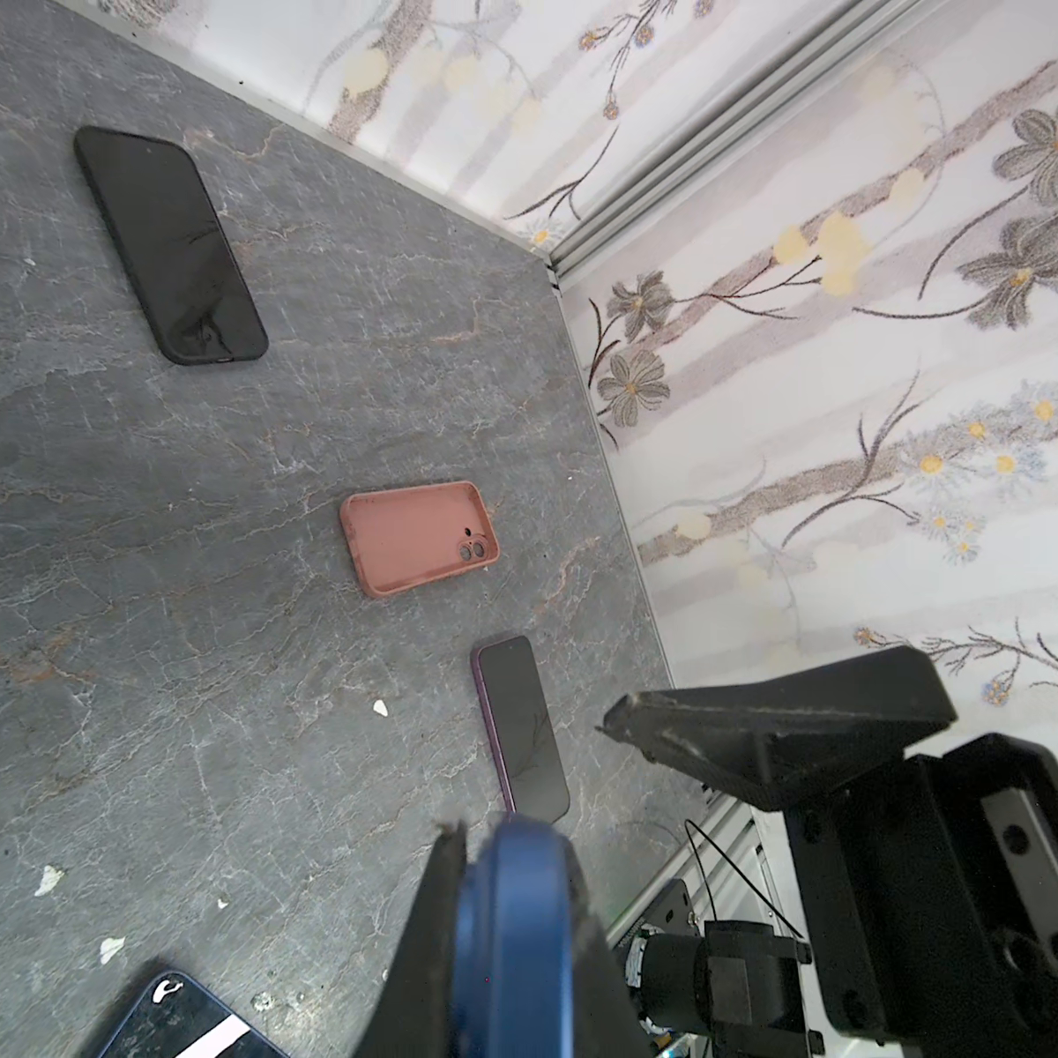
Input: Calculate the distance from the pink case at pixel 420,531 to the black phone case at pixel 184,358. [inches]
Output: I get 8.0in.
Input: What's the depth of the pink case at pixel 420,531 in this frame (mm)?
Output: The camera is 486mm from the pink case at pixel 420,531.
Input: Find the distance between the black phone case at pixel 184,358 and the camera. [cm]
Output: It's about 37.6cm away.
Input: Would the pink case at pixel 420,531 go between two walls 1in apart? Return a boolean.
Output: False
